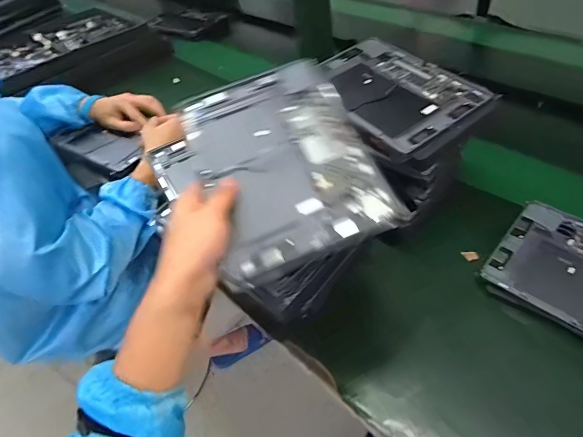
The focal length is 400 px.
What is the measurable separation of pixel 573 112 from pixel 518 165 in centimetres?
25.0

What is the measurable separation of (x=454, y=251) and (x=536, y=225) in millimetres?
121

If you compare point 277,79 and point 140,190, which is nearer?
point 277,79

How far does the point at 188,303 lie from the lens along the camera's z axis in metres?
0.350

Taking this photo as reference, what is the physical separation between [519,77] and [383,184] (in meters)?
0.857

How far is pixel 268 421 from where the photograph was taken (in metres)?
1.126

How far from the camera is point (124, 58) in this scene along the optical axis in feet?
3.647

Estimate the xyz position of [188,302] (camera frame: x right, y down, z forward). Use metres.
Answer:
(-0.084, 0.069, 0.350)

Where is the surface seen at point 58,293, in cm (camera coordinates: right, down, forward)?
(-33.3, 10.8, 62.8)

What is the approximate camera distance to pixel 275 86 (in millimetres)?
489

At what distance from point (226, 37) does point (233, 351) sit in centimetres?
101.6

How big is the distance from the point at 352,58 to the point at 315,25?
8.5 centimetres

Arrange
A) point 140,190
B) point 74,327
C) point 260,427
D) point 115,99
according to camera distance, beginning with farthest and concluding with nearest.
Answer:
1. point 260,427
2. point 115,99
3. point 74,327
4. point 140,190

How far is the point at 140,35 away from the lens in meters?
1.111

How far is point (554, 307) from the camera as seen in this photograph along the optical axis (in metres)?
0.448

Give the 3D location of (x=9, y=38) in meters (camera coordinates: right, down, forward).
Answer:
(-0.775, -0.503, 1.202)

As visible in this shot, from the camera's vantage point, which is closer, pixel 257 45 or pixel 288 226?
pixel 288 226

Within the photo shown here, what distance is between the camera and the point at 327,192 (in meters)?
0.394

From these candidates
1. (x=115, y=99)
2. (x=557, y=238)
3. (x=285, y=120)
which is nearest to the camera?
(x=285, y=120)

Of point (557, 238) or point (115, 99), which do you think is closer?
point (557, 238)

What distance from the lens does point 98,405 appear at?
0.324 meters

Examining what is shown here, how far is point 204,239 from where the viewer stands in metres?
0.365
